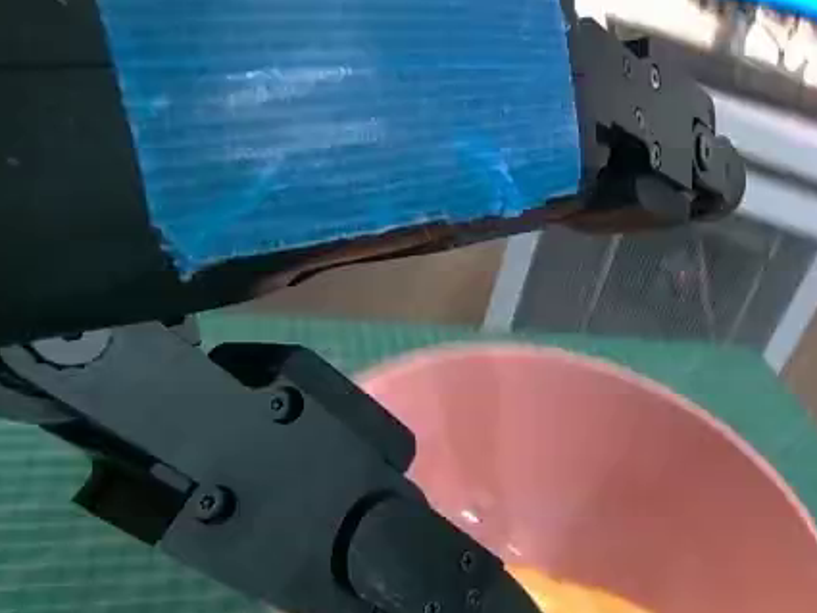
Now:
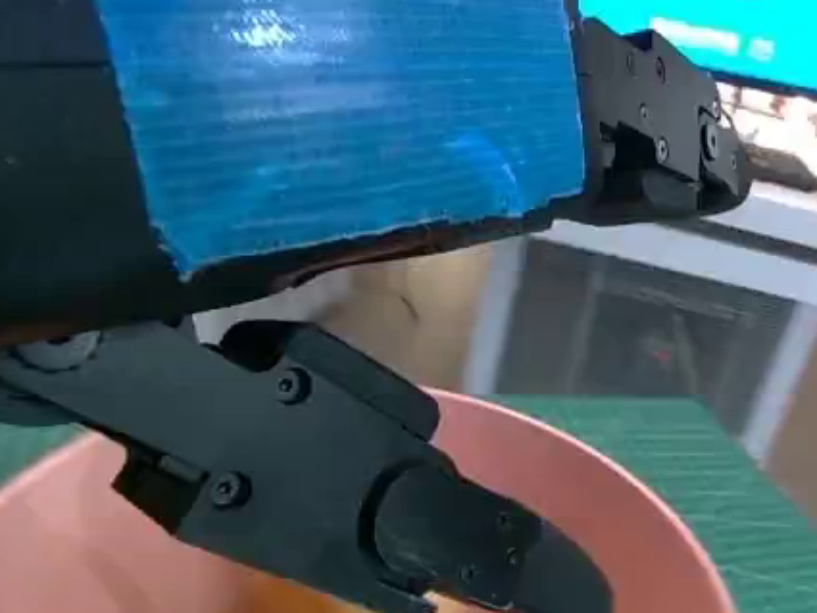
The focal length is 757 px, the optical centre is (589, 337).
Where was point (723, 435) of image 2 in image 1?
[776, 385]
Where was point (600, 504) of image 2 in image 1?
[711, 462]
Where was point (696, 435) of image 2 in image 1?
[753, 384]
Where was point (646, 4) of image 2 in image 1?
out of view
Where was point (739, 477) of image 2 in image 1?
[790, 426]
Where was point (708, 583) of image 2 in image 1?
[806, 537]
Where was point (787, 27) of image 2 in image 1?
out of view
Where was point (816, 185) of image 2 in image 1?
out of view
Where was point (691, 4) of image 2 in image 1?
out of view
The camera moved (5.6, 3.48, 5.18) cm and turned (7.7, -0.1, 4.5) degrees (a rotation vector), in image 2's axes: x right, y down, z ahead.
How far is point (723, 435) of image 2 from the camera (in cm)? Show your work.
Same point in image 1: (776, 385)
Lens distortion: small
Corrected for the turn = (776, 385) rotated by (-7.7, 0.1, -4.5) degrees = (788, 473)
Disparity in x = 788 - 723 = 65 px
Pixels from centre = 788 - 589 = 199 px
Depth = (focal length × move right - pixels from centre × move ahead) / disparity = (757 × 5.6 - 199 × 5.18) / 65 = (4239.2 - 1030.82) / 65 = 3208.38 / 65 = 49.4 cm
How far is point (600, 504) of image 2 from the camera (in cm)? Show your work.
Same point in image 1: (711, 462)
Lens distortion: small
Corrected for the turn = (711, 462) rotated by (-7.7, 0.1, -4.5) degrees = (730, 559)
Disparity in x = 730 - 600 = 130 px
Pixels from centre = 730 - 589 = 141 px
Depth = (focal length × move right - pixels from centre × move ahead) / disparity = (757 × 5.6 - 141 × 5.18) / 130 = (4239.2 - 730.38) / 130 = 3508.82 / 130 = 27.0 cm
